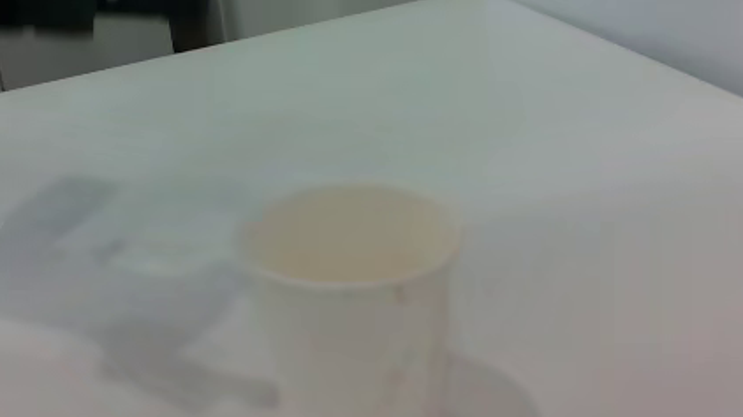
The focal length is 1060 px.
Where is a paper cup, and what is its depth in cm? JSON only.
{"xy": [345, 261], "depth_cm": 36.8}
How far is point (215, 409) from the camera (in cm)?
40.5
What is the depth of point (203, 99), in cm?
70.5
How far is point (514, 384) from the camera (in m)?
0.40
